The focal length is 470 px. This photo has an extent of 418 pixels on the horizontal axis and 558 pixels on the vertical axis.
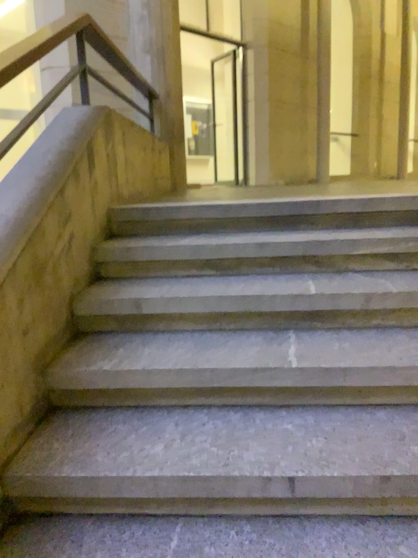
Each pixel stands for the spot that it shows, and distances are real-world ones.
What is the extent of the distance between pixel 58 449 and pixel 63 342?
47 centimetres

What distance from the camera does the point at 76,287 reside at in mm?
1880

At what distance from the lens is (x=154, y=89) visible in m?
4.66

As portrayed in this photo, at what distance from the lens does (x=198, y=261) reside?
2.06 metres

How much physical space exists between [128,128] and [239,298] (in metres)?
1.60

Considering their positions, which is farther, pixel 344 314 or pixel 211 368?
pixel 344 314

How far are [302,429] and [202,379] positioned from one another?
34 cm

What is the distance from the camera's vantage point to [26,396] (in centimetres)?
139

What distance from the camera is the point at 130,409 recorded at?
4.99ft

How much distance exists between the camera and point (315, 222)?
232cm

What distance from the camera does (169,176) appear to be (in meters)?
4.52

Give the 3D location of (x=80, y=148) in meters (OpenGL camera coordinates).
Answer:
(-0.56, 0.54, -2.04)

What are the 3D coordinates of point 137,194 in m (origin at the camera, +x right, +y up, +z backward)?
(-0.47, 0.52, -3.08)

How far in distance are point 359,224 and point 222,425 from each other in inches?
52.0

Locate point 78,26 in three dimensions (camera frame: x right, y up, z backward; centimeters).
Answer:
(-60, 113, -214)

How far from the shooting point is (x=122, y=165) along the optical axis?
106 inches

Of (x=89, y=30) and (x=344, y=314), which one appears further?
(x=89, y=30)

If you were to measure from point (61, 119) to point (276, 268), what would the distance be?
1.29m

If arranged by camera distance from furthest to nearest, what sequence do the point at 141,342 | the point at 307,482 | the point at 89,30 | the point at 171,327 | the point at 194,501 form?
the point at 89,30 > the point at 171,327 > the point at 141,342 > the point at 194,501 > the point at 307,482

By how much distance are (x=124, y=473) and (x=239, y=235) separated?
1.26 m

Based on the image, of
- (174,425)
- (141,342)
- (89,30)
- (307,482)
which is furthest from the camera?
(89,30)

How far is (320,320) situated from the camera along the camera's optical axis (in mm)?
1818
